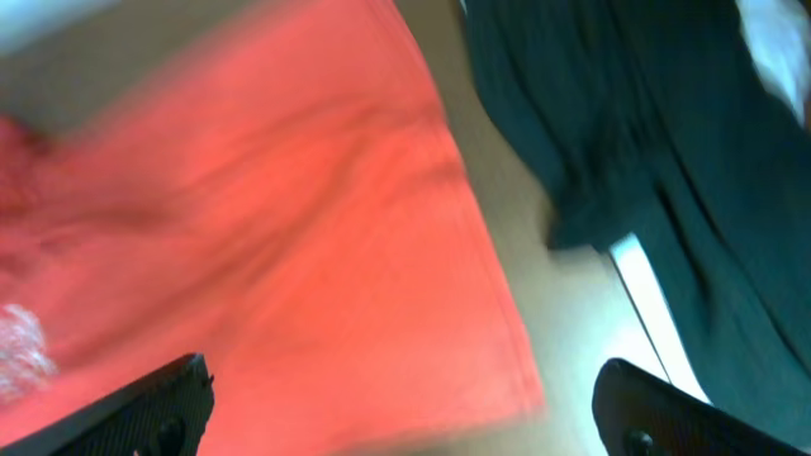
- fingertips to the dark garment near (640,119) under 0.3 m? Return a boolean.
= false
